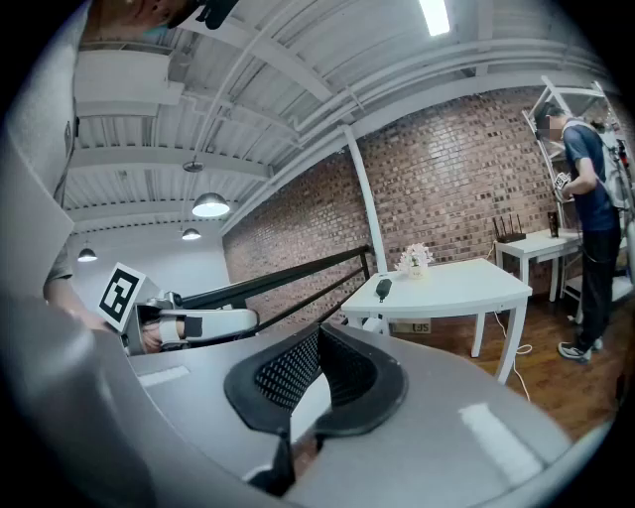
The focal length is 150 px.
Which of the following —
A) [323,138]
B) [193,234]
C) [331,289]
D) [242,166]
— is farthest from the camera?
[193,234]

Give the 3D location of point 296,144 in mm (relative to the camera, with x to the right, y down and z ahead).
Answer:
(-330, -1495, 1843)

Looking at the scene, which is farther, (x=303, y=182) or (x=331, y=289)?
(x=303, y=182)

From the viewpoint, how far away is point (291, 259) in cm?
271.8

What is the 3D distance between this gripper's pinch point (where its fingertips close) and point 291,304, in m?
3.01

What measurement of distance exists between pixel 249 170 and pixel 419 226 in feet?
9.13

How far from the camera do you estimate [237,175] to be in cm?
225.0

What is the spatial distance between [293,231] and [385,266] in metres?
1.65

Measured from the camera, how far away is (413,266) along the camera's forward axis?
2.448 feet

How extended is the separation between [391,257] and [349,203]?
857 millimetres

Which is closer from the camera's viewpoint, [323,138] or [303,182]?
[323,138]

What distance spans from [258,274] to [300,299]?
4.857 ft

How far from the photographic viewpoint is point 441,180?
120.2 cm

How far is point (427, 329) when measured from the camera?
1.18 m

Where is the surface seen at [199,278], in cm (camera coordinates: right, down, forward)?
(-397.7, 94.1, 415.4)

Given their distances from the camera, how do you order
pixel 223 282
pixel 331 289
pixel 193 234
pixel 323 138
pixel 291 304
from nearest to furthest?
pixel 331 289, pixel 323 138, pixel 291 304, pixel 193 234, pixel 223 282

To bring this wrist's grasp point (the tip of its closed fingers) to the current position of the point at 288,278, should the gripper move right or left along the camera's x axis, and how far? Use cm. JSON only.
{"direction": "left", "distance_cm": 16.1}

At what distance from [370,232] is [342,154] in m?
1.15

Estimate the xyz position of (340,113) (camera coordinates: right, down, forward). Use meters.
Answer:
(0.251, -1.613, 1.392)

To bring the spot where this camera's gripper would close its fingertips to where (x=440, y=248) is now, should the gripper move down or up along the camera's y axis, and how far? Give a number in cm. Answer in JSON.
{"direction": "up", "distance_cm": 6.9}

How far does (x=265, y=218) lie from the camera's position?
3.09 meters

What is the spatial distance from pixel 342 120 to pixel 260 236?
2760mm

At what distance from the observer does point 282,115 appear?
159.9 cm

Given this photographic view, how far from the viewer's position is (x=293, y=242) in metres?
2.63

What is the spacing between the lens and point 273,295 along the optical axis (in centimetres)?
325.1

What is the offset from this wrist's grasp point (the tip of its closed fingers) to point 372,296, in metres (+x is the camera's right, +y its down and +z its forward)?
(0.278, 0.183, 0.615)
